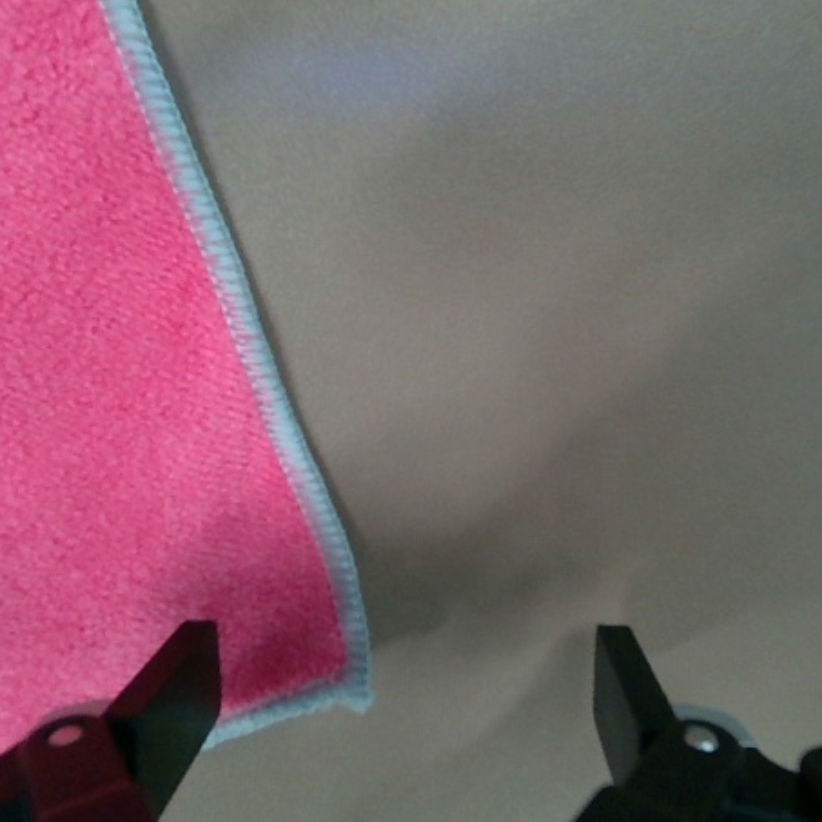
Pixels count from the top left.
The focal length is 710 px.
If I'm looking through this camera, how far away is the towel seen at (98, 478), in centimeters? Answer in JSON. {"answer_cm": 14.1}
What lateral correction lines the TCP up with the towel, in centimeters? Answer in JSON. Positive means left. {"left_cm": 6.2}
What vertical jog, in the gripper's frame, puts the fingertips in line with the towel, in centimeters? Answer in JSON. Count down as positive. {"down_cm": -4.4}
